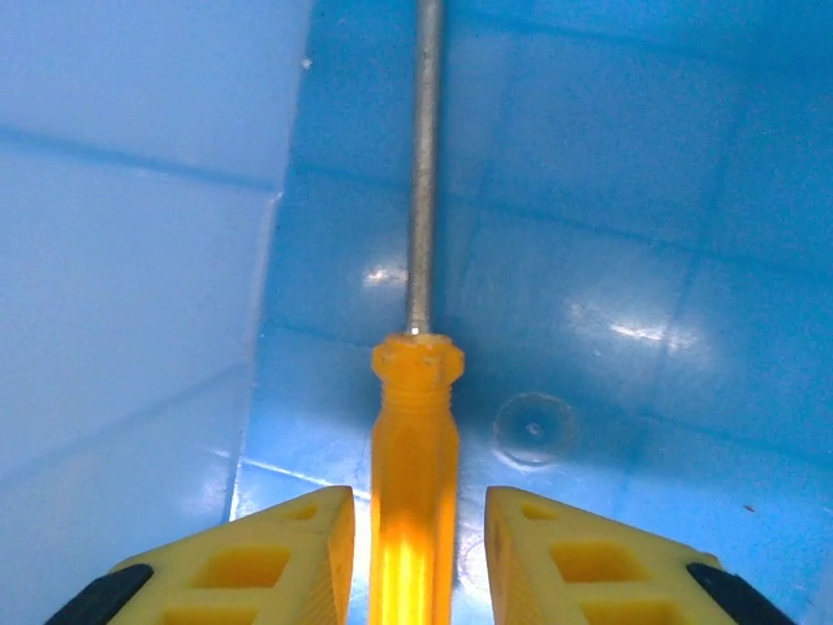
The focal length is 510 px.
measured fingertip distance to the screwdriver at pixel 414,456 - 1.1 cm.
